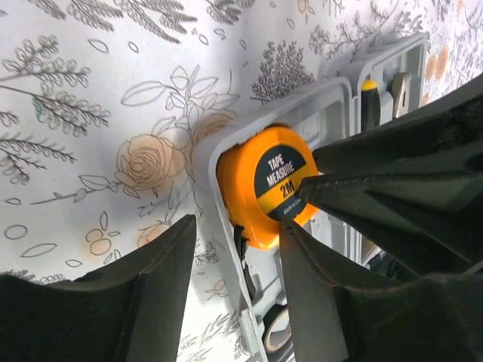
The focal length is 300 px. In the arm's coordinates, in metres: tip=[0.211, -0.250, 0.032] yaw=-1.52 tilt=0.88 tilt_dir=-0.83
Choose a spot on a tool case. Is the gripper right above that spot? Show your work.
Tool case: at (334, 113)
Spot straight below the gripper: (235, 221)
Error right in the picture ≈ 0.092 m
Error up in the picture ≈ 0.045 m
Picture right, in the arm's axes = (cos(yaw), sin(yaw)) = (cos(-1.52), sin(-1.52)) = (0.051, -0.999)
Picture up, in the arm's axes = (-sin(yaw), cos(yaw)) = (0.999, 0.051)
Move = error right * picture right + error up * picture up = 0.092 * (0.051, -0.999) + 0.045 * (0.999, 0.051) = (0.050, -0.090) m
Goal = tip + move = (0.211, -0.250) + (0.050, -0.090) = (0.261, -0.340) m
Length of the move = sqrt(0.050^2 + (-0.090)^2) = 0.103 m
Lined up (within 0.02 m)? 0.103 >= 0.02, so no
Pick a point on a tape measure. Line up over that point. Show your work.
Tape measure: at (260, 173)
Spot straight below the gripper: (235, 221)
Error right in the picture ≈ 0.010 m
Error up in the picture ≈ 0.026 m
Picture right, in the arm's axes = (cos(yaw), sin(yaw)) = (cos(-1.52), sin(-1.52)) = (0.051, -0.999)
Picture up, in the arm's axes = (-sin(yaw), cos(yaw)) = (0.999, 0.051)
Move = error right * picture right + error up * picture up = 0.010 * (0.051, -0.999) + 0.026 * (0.999, 0.051) = (0.026, -0.009) m
Goal = tip + move = (0.211, -0.250) + (0.026, -0.009) = (0.237, -0.259) m
Length of the move = sqrt(0.026^2 + (-0.009)^2) = 0.028 m
Lined up before the move (within 0.02 m)? 0.028 >= 0.02, so no
